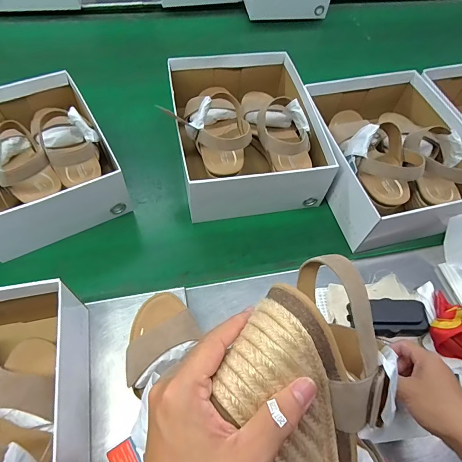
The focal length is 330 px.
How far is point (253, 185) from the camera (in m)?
0.541
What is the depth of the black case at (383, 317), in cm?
47.8
